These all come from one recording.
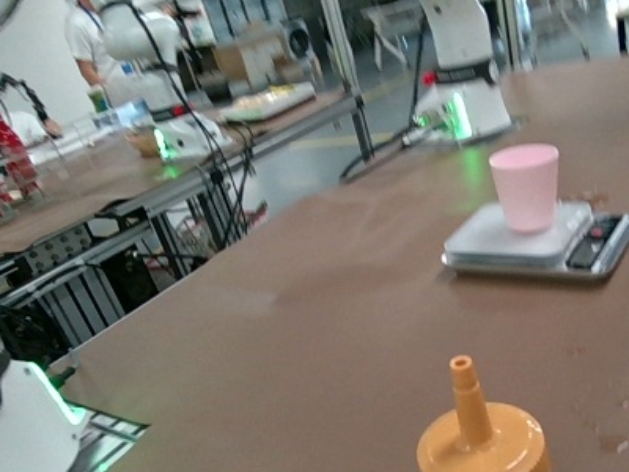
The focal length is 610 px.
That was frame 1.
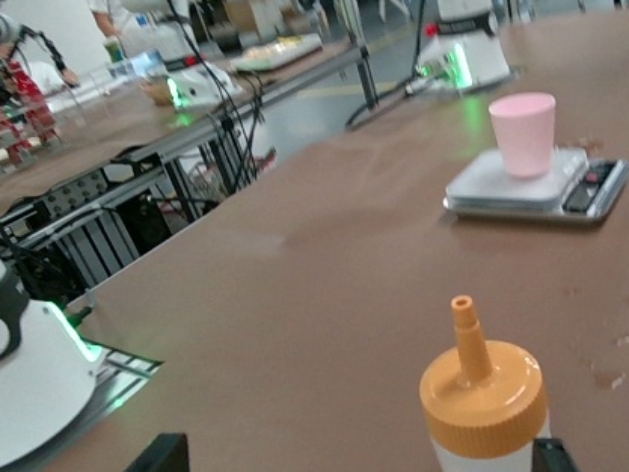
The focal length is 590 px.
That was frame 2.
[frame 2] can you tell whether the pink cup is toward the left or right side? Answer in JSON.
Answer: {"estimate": "right"}
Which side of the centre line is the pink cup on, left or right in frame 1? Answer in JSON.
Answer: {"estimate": "right"}
